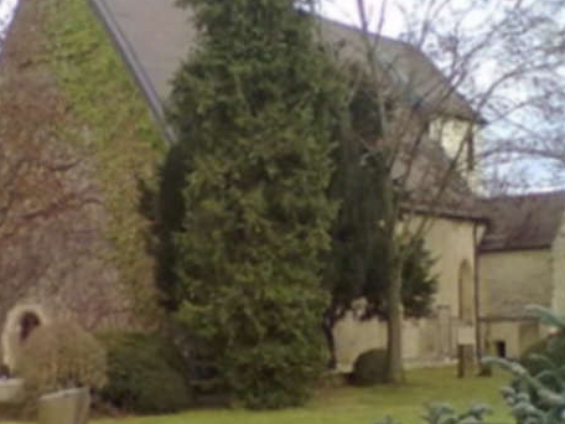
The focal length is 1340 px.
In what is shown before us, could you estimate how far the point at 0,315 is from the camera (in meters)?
34.8

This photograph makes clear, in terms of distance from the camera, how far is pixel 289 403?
27812 mm

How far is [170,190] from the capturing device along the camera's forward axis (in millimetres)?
30606

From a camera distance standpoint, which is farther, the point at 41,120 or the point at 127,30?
the point at 127,30

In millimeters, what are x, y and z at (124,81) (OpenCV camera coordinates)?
(-4270, -3533, 36207)

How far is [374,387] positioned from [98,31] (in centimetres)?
1255

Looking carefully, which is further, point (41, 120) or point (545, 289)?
point (545, 289)

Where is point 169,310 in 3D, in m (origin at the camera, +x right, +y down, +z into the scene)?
(-2.54, 2.20, 29.84)

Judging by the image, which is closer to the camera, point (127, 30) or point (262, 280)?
point (262, 280)

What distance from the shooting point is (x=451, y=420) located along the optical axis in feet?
14.5

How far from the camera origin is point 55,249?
33473 mm

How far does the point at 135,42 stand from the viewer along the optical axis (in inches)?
1456

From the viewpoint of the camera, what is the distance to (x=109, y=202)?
34125mm

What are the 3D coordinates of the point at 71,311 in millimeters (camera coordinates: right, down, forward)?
(-5293, 2490, 33181)

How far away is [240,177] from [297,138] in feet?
4.81

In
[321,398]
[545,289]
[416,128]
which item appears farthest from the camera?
[545,289]

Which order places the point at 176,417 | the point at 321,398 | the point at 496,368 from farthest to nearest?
the point at 321,398 → the point at 176,417 → the point at 496,368

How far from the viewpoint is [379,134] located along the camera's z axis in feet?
115

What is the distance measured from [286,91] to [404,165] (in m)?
8.33

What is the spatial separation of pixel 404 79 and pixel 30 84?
12.6 m

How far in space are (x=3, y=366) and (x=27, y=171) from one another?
5.83 metres

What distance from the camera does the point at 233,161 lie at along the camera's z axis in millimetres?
28494

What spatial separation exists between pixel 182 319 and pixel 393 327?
7589mm
